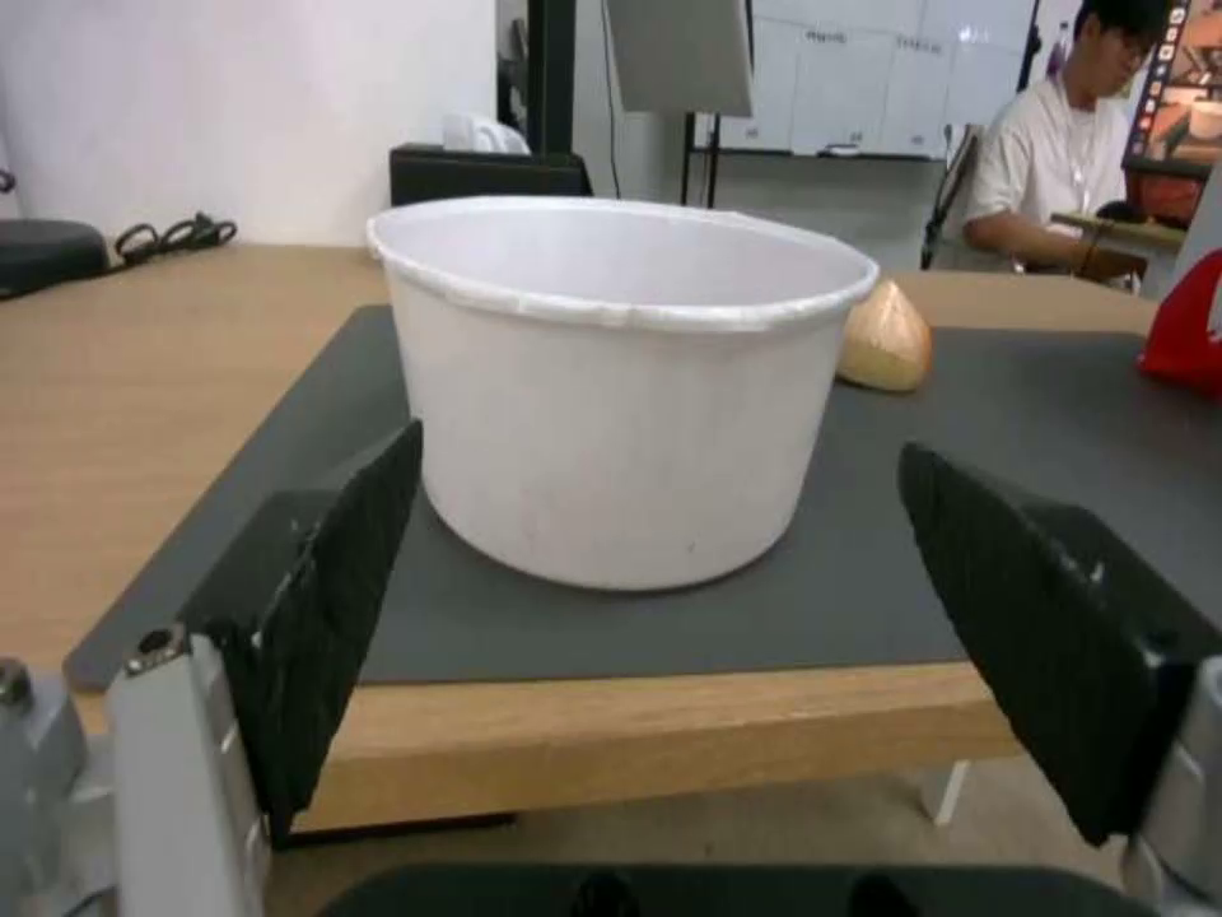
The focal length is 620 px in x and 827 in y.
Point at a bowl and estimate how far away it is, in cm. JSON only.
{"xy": [611, 383], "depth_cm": 22.1}
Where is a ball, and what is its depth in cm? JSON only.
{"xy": [885, 349], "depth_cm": 44.7}
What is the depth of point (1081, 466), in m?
0.39
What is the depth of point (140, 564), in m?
0.26
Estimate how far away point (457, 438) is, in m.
0.25
